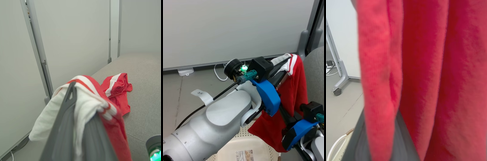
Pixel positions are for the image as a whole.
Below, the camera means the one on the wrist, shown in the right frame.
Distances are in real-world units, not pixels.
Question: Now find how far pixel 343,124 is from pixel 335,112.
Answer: about 13.2 cm

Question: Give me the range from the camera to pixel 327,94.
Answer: about 79.5 cm

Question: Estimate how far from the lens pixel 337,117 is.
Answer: about 63.3 cm

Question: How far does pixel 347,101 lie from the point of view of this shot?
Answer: about 75.1 cm

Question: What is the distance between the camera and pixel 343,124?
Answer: about 60.0 cm

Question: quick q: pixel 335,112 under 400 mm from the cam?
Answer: no

